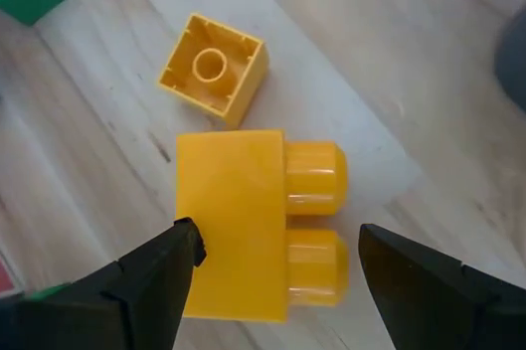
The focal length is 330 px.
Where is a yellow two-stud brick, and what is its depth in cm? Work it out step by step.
Position in the image: (258, 224)
Opposite edges: (261, 129), (263, 321)
Size in the image = √((263 − 261)² + (321 − 129)²) = 192 px
Actual size ≈ 6.1 cm
Distance = focal length × actual size ÷ size in the image = 330 × 6.1 ÷ 192 = 10.5 cm
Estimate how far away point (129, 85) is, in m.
0.149
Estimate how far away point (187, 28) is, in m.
0.120
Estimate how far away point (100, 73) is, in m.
0.152
